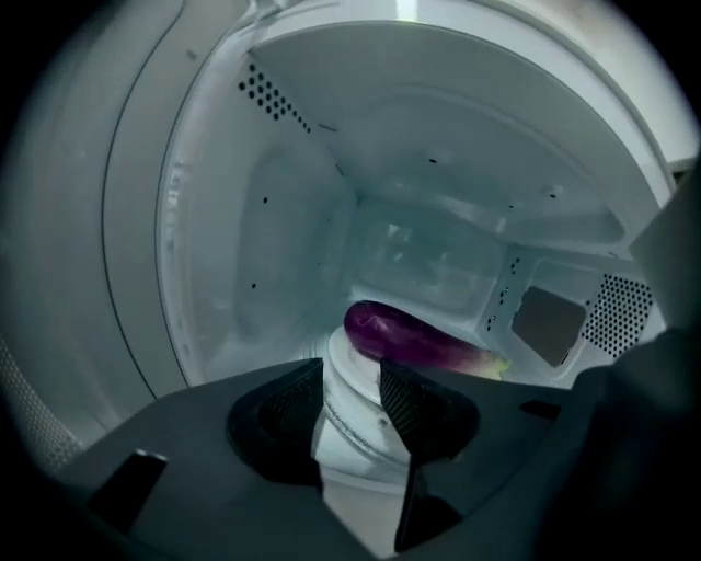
Please report the distance between the lens and pixel (383, 263). Reply in plain English.
The camera is 10.1 inches from pixel (383, 263).
Judge whether pixel (386, 297) lies more than 4 inches away from the camera. (yes/no)
Yes
From where this photo was taken, how far away is pixel (414, 299)? Reply in plain English.
About 9.8 inches from the camera.
Give me the range from the camera to pixel (401, 296). Reply in plain English.
Depth: 10.0 inches.
Say how far pixel (383, 263) is from pixel (401, 296). Reply in plain English.
Looks like 2.3 inches.
